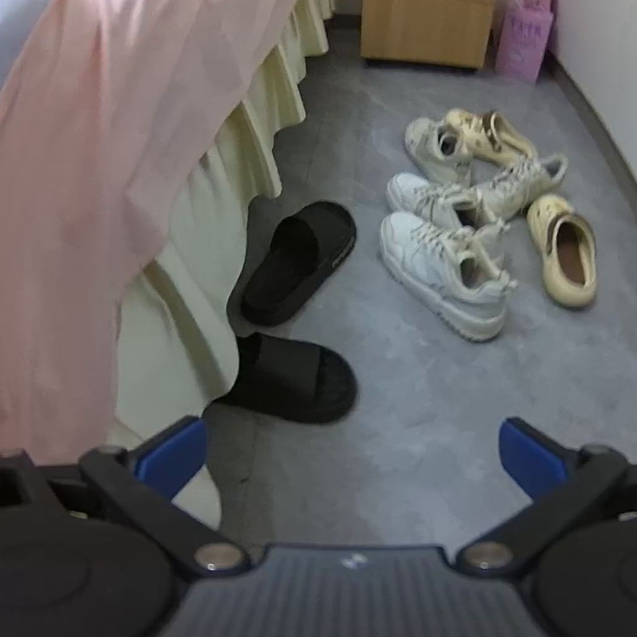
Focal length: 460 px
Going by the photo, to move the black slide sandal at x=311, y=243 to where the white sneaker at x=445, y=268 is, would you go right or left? right
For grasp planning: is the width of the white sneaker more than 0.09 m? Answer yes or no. yes
